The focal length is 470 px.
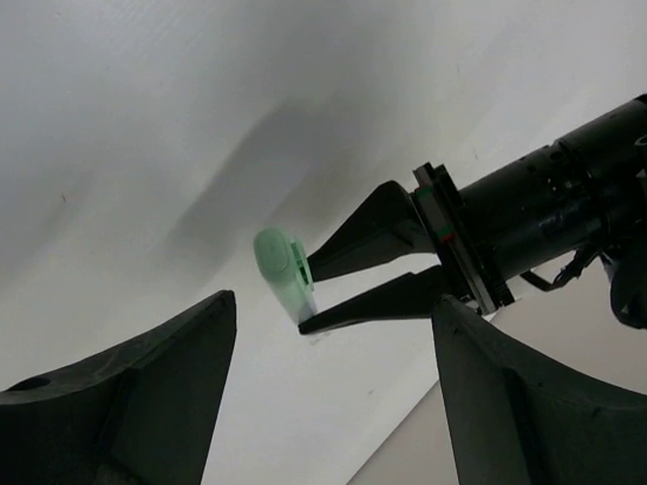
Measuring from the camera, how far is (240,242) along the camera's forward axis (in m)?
0.35

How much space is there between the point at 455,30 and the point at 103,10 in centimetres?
25.2

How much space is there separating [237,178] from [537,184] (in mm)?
189

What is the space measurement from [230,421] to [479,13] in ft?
1.40

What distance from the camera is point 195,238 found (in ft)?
1.06

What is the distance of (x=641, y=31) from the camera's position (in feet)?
1.70

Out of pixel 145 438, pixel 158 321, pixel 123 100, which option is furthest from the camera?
pixel 158 321

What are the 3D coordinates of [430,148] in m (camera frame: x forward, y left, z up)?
(0.412, -0.096, 0.085)

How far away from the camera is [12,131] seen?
232 mm

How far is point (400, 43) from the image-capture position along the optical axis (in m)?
0.33

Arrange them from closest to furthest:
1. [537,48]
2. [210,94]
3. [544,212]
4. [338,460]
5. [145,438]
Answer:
1. [145,438]
2. [544,212]
3. [210,94]
4. [537,48]
5. [338,460]

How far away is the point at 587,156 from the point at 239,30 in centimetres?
20.0

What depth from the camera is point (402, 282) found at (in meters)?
0.22

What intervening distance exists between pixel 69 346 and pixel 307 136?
21.2 cm

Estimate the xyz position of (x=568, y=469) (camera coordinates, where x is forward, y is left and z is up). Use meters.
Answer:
(0.055, -0.030, -0.028)

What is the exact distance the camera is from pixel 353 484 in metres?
0.69

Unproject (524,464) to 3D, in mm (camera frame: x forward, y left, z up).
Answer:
(66, -30, -33)

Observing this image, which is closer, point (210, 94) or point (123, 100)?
point (123, 100)

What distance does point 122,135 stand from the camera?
0.26 meters

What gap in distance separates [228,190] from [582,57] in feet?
1.34

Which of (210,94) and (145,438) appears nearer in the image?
(145,438)

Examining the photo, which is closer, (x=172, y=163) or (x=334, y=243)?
(x=334, y=243)

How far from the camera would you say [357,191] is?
38.7cm
